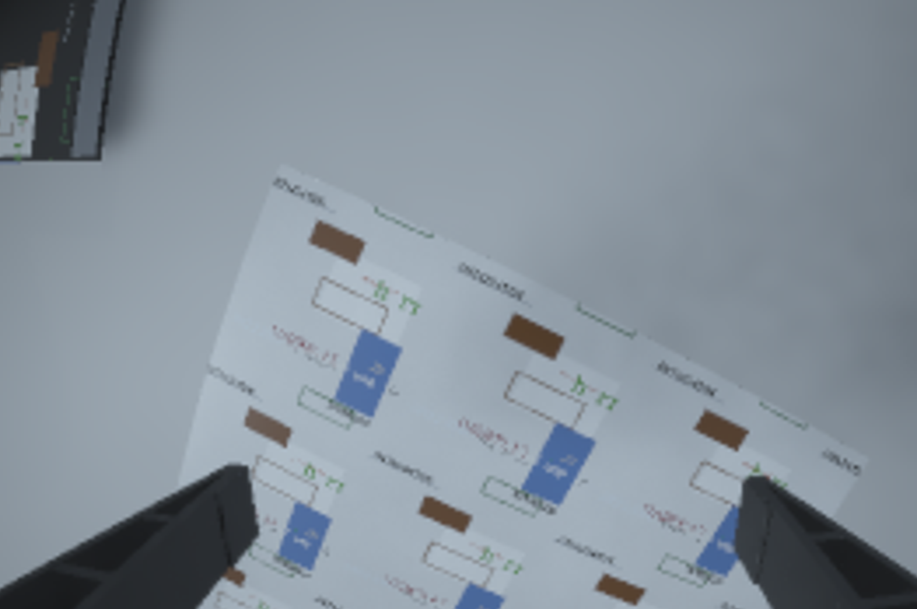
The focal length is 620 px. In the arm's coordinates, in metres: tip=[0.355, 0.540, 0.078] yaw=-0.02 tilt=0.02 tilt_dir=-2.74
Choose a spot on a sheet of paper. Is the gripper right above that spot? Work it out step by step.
Sheet of paper: at (456, 544)
Going straight down, the gripper lands at: (507, 425)
Gap right in the image: about -0.016 m
Gap up in the image: about -0.042 m
Image right, in the arm's axes = (cos(yaw), sin(yaw)) = (cos(-0.02), sin(-0.02)) = (1.000, -0.020)
Image up, in the arm's axes = (-sin(yaw), cos(yaw)) = (0.020, 1.000)
Move = gap right * image right + gap up * image up = -0.016 * (1.000, -0.020) + (-0.042) * (0.020, 1.000) = (-0.017, -0.042) m
Goal = tip + move = (0.355, 0.540) + (-0.017, -0.042) = (0.338, 0.498) m
Length of the move = sqrt((-0.017)^2 + (-0.042)^2) = 0.045 m
Lined up (within 0.02 m)? 0.045 >= 0.02, so no
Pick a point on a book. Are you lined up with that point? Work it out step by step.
Book: at (26, 1)
Going straight down, the gripper lands at: (507, 425)
Gap right in the image: about -0.169 m
Gap up in the image: about 0.149 m
Image right, in the arm's axes = (cos(yaw), sin(yaw)) = (cos(-0.02), sin(-0.02)) = (1.000, -0.020)
Image up, in the arm's axes = (-sin(yaw), cos(yaw)) = (0.020, 1.000)
Move = gap right * image right + gap up * image up = -0.169 * (1.000, -0.020) + 0.149 * (0.020, 1.000) = (-0.166, 0.152) m
Goal = tip + move = (0.355, 0.540) + (-0.166, 0.152) = (0.189, 0.692) m
Length of the move = sqrt((-0.166)^2 + 0.152^2) = 0.225 m
Lined up (within 0.02 m)? 0.225 >= 0.02, so no
